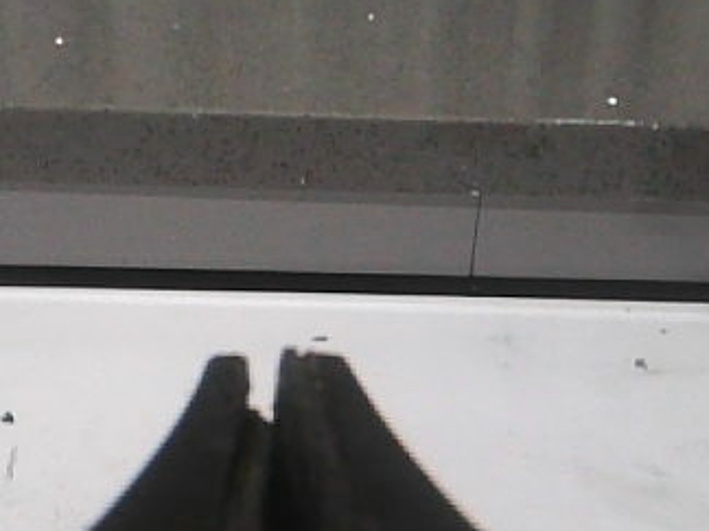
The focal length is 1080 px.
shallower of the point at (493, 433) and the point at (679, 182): The point at (493, 433).
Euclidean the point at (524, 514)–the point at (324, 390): 0.299 meters.
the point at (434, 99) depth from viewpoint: 0.515 meters.
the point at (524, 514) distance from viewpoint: 0.400 meters.
